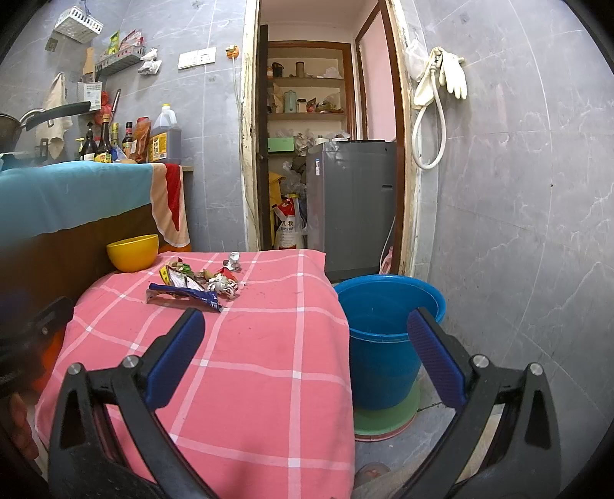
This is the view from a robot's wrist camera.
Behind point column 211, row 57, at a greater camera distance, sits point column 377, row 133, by 93.3 cm.
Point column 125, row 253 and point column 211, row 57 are 84.9 cm apart.
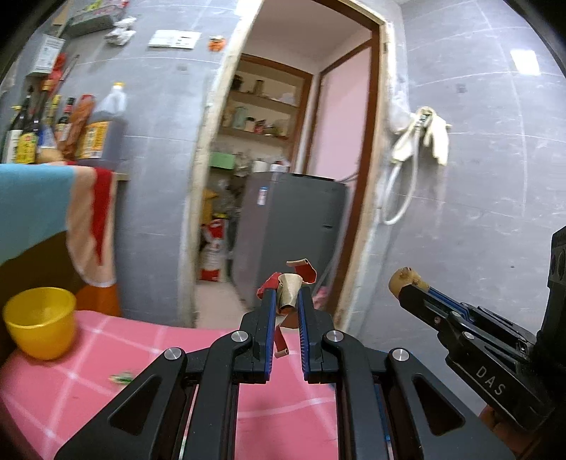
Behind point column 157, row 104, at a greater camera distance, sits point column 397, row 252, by 37.5 cm.
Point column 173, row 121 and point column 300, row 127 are 157.6 cm apart.
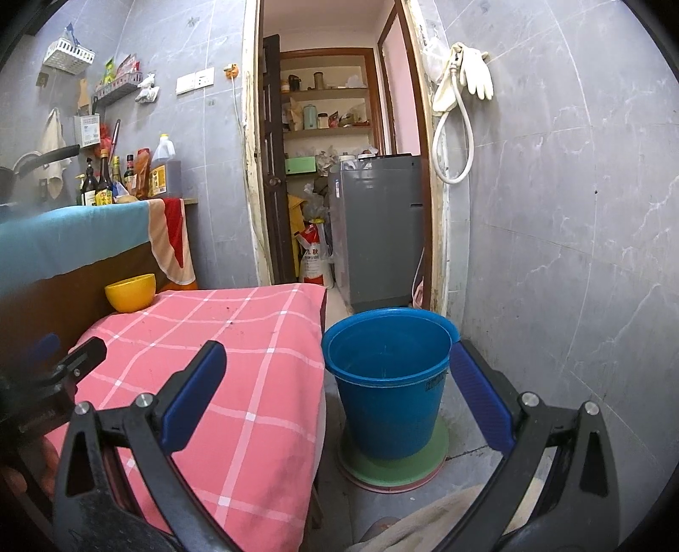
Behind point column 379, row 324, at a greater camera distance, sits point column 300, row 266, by 131.1 cm.
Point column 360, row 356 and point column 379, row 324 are 8.7 cm apart.
